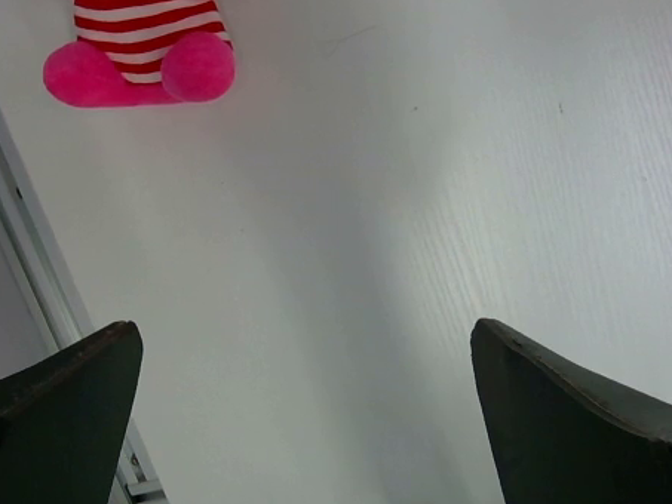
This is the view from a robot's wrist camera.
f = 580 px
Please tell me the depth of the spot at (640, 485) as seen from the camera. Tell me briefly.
The spot at (640, 485) sits about 76 millimetres away.
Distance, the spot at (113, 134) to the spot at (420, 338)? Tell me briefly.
Best guess: 251 millimetres.
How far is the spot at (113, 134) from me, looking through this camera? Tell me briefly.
The camera is 386 millimetres from the spot at (113, 134).
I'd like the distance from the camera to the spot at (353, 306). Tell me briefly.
398 millimetres, roughly.
